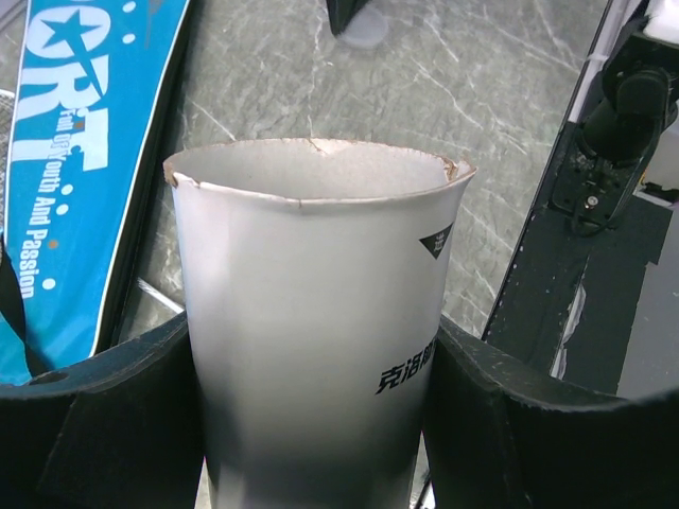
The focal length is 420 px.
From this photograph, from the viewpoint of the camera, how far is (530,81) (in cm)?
48.9

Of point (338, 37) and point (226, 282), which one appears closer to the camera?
point (226, 282)

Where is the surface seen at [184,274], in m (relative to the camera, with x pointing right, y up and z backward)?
(-0.033, -0.004, -0.090)

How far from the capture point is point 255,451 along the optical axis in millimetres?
89

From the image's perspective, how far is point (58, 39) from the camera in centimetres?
51.0

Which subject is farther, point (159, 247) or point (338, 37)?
point (338, 37)

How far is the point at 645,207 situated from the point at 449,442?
0.441 m

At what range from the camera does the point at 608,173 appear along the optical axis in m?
0.420

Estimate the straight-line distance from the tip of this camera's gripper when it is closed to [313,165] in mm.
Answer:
51

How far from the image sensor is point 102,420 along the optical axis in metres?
0.066

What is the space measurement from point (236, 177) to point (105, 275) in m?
0.318

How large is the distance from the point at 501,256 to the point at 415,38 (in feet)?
0.996

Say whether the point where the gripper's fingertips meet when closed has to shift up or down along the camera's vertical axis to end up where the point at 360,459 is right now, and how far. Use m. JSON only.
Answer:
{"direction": "down", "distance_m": 0.027}

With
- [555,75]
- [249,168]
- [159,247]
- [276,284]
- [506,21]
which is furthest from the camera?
[506,21]

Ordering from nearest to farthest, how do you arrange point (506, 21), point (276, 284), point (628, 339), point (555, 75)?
point (276, 284)
point (628, 339)
point (555, 75)
point (506, 21)

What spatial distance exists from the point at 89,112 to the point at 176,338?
46.4 centimetres

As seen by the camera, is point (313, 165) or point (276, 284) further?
point (313, 165)

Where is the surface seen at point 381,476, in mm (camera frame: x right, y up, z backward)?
(10, -52, -97)

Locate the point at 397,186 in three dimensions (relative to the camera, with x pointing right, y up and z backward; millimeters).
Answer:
(16, 20, -116)

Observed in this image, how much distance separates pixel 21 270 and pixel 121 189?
0.115 meters

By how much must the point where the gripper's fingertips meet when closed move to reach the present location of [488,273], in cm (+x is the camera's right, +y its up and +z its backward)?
(15.2, 0.2, -25.2)

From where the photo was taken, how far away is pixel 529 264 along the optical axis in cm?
40.0

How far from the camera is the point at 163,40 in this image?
494mm

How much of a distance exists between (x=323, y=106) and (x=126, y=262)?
27.4 cm

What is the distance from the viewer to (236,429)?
0.294 ft

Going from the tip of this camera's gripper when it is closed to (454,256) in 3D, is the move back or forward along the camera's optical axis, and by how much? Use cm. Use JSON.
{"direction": "forward", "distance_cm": 26.0}

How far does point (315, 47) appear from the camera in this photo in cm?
52.1
